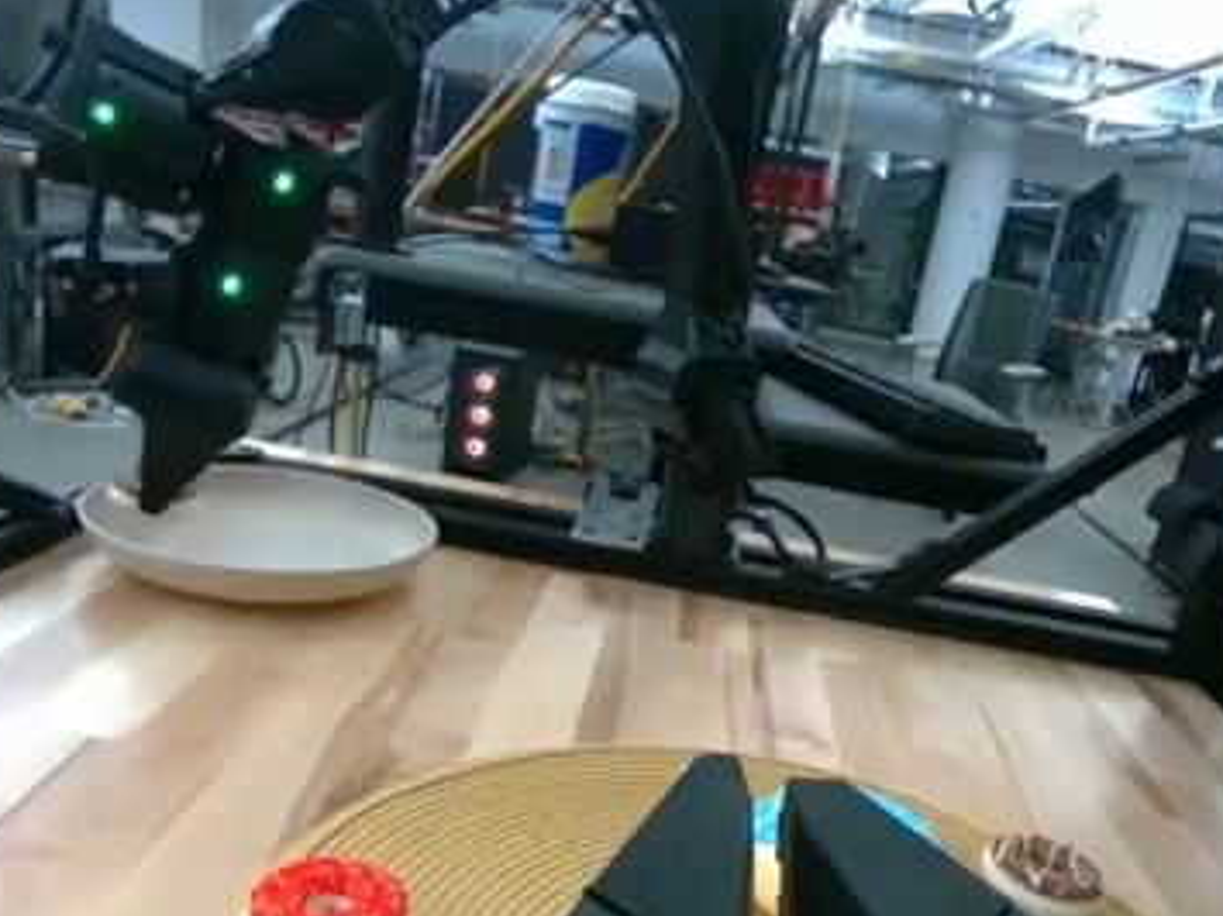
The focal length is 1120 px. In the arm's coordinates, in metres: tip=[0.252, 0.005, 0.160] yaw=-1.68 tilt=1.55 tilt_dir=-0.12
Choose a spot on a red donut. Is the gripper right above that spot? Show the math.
Red donut: pixel (325, 914)
Spot straight below the gripper: below the picture
Error right in the picture ≈ -0.087 m
Error up in the picture ≈ 0.183 m
Picture right, in the arm's axes = (cos(yaw), sin(yaw)) = (cos(-1.68), sin(-1.68)) = (-0.109, -0.994)
Picture up, in the arm's axes = (-sin(yaw), cos(yaw)) = (0.994, -0.109)
Move = error right * picture right + error up * picture up = -0.087 * (-0.109, -0.994) + 0.183 * (0.994, -0.109) = (0.191, 0.067) m
Target = tip + move = (0.252, 0.005) + (0.191, 0.067) = (0.443, 0.072) m
Length of the move = sqrt(0.191^2 + 0.067^2) = 0.202 m
Lined up (within 0.02 m)? 0.202 >= 0.02, so no
